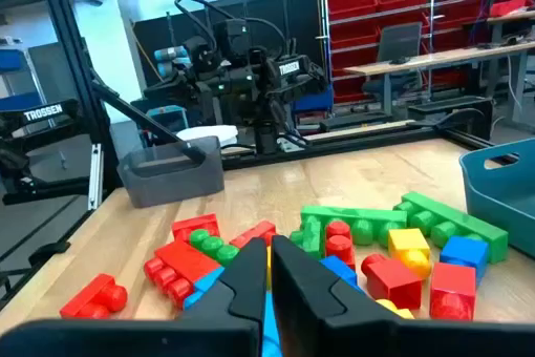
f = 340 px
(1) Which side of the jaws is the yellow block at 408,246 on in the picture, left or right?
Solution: right
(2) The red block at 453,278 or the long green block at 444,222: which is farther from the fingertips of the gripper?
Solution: the long green block
